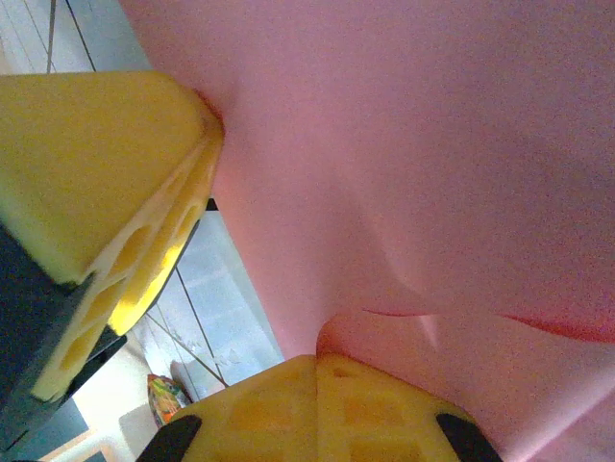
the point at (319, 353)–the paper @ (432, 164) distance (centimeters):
5.7
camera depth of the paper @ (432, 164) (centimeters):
5.0
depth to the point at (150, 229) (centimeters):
7.1
